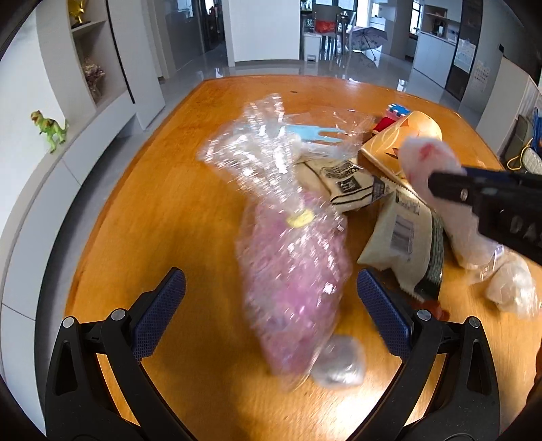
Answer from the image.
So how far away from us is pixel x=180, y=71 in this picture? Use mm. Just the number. 2012
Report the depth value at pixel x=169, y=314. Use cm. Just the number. 8.1
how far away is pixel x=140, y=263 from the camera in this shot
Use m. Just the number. 0.147
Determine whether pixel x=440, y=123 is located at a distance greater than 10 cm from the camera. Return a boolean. True
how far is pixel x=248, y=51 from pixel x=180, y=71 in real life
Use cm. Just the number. 96.9
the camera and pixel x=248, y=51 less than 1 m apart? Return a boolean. False
